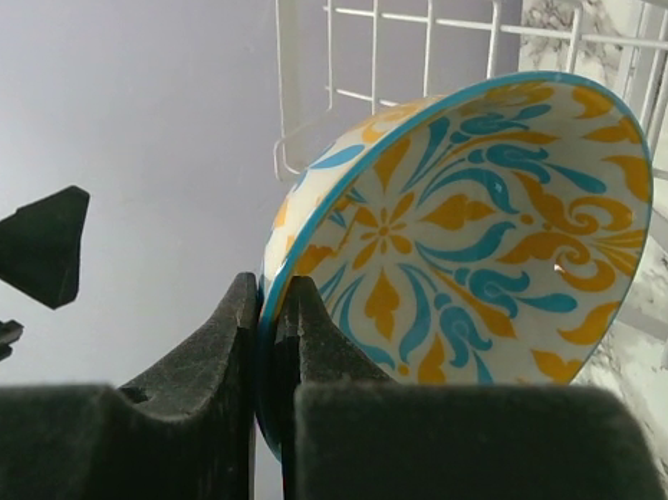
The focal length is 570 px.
* **sensor-to-point at [111, 328] distance:** 0.64 m
* **camera-nearest of the point at [527, 56] and the point at [186, 269]:** the point at [527, 56]
* **camera-to-point at [371, 66] distance:** 0.55 m
* **the point at [448, 246] observed depth:** 0.18 m
* **camera-to-point at [111, 42] distance:** 0.54 m
* **depth to the point at [599, 69]:** 0.37 m
